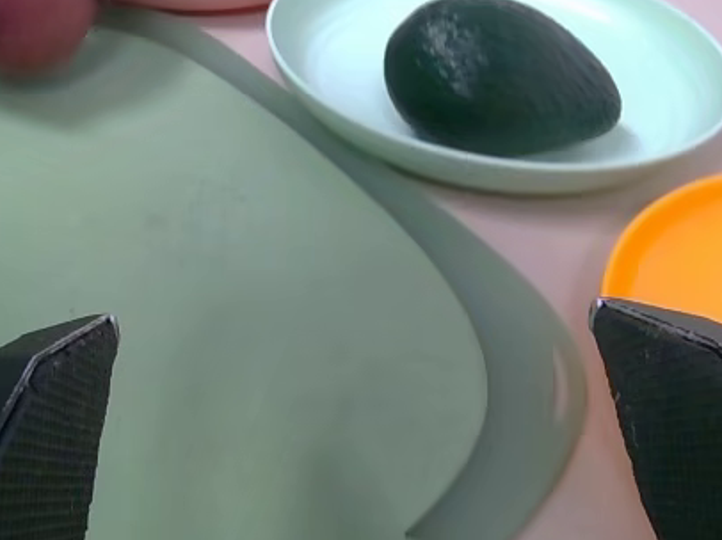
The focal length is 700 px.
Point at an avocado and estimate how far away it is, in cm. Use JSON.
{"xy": [484, 75], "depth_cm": 23.4}
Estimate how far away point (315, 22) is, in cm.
32.4
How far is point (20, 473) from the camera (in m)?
0.067
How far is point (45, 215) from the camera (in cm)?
23.6
